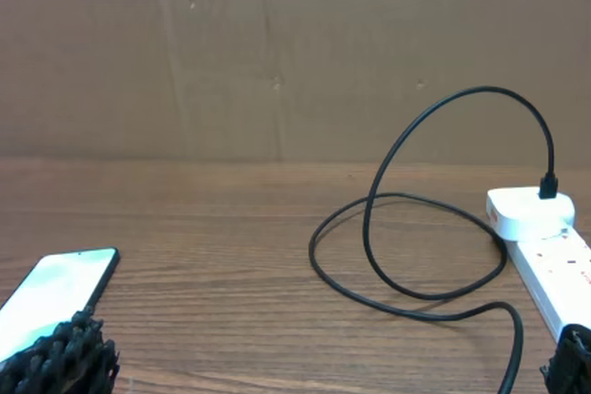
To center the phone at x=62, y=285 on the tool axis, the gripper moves 24.7 cm to the left and 17.7 cm down.
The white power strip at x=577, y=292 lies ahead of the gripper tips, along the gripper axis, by 20.0 cm.
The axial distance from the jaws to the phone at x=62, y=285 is 24.7 cm.
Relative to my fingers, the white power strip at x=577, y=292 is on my right.
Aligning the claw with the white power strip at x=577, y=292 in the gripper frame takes 17.9 cm to the right and 14.5 cm down.
